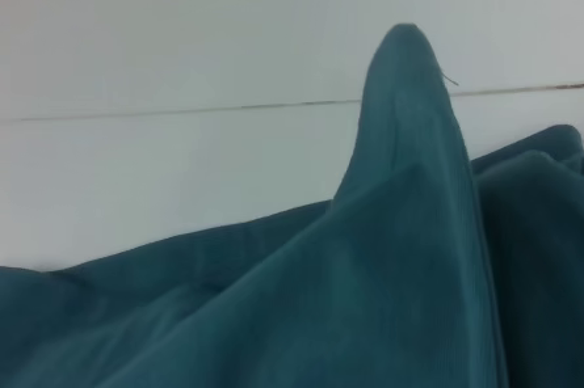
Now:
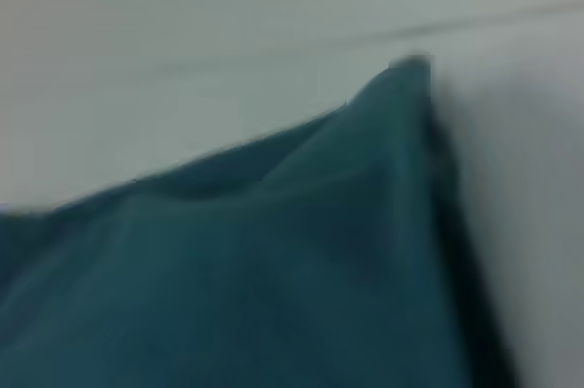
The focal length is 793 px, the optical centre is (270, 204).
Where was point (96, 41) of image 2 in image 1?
[185, 62]
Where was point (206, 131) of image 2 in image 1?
[318, 173]
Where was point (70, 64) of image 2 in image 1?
[152, 85]
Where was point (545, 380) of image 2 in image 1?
out of view
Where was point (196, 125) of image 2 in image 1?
[305, 164]
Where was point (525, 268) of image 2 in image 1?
out of view
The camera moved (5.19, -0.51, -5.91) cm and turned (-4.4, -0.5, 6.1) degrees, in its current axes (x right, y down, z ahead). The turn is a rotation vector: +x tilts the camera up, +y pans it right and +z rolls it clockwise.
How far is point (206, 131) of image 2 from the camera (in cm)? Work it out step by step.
In image 1: (318, 173)
Lens distortion: small
Without the rotation = (318, 173) rotated by (4.4, 0.5, -6.1) degrees = (318, 106)
Disparity in x = 318 - 206 = 112 px
Pixels from centre = 318 - 270 = 48 px
Depth = (focal length × move right - pixels from centre × move ahead) / disparity = (793 × 5.19 - 48 × (-5.91)) / 112 = (4115.67 - (-283.68)) / 112 = 4399.35 / 112 = 39.3 cm
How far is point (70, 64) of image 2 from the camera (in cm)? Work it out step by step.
In image 1: (152, 85)
Lens distortion: small
Without the rotation = (152, 85) rotated by (4.4, 0.5, -6.1) degrees = (142, 35)
Disparity in x = 142 - 70 = 72 px
Pixels from centre = 142 - 270 = -128 px
Depth = (focal length × move right - pixels from centre × move ahead) / disparity = (793 × 5.19 - (-128) × (-5.91)) / 72 = (4115.67 - 756.48) / 72 = 3359.19 / 72 = 46.7 cm
